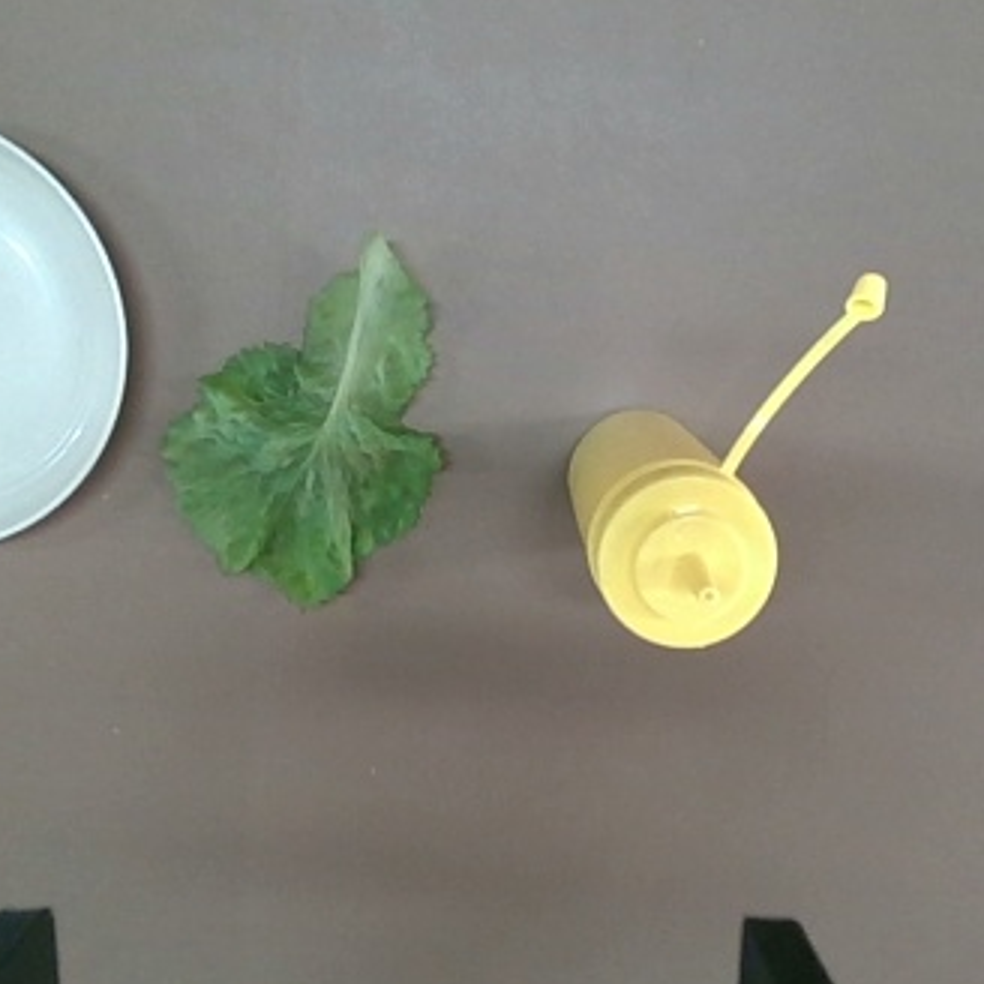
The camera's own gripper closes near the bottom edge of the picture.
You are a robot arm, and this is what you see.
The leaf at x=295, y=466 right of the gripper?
Nope.
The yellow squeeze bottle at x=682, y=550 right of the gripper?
Yep.
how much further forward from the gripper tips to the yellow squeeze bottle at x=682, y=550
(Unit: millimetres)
226 millimetres.
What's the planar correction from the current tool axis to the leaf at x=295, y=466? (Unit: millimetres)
74 millimetres to the left, 43 millimetres up.
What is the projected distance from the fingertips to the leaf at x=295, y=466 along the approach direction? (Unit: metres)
0.382 metres.
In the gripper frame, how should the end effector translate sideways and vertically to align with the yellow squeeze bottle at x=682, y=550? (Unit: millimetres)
78 millimetres to the right, 25 millimetres up.
